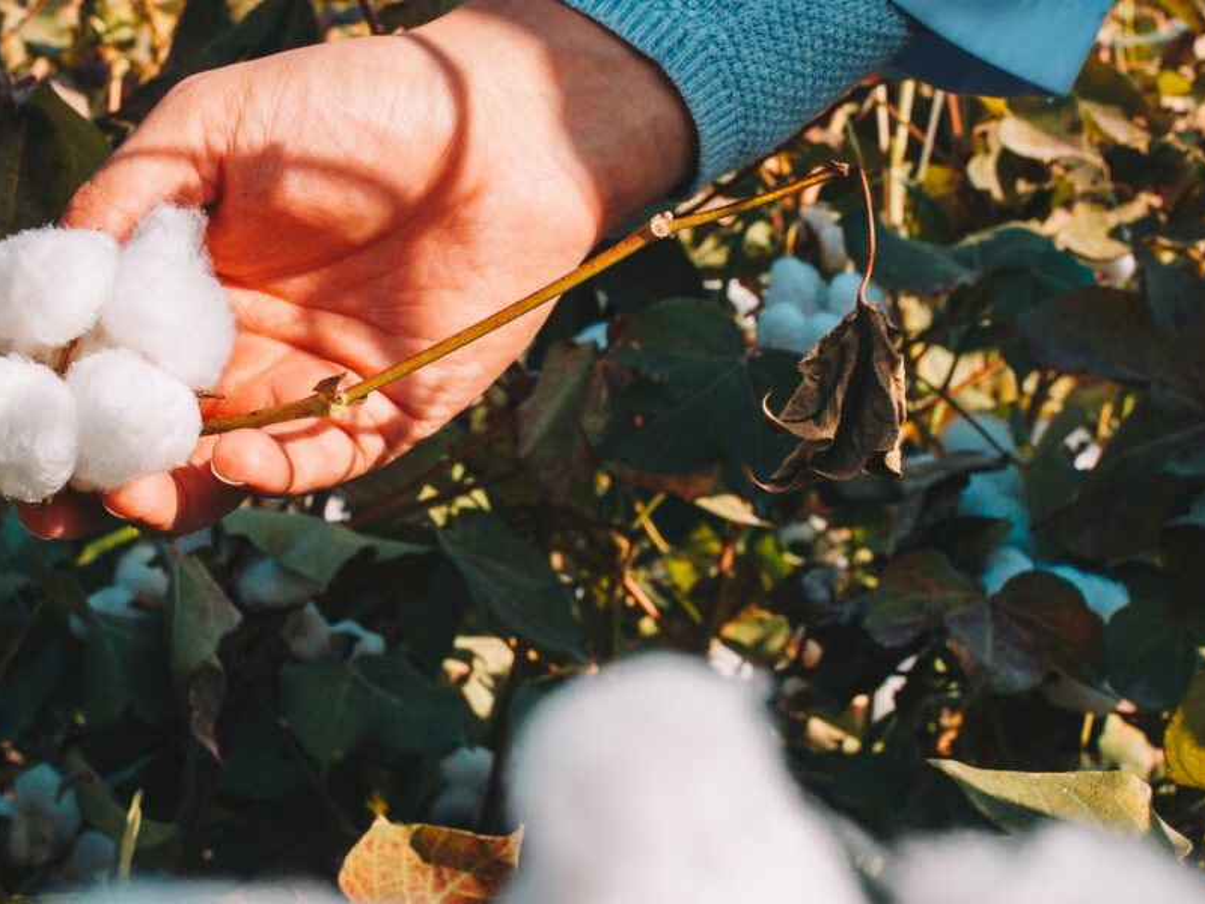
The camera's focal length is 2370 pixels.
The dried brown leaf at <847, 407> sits 24.0 inches from the camera.
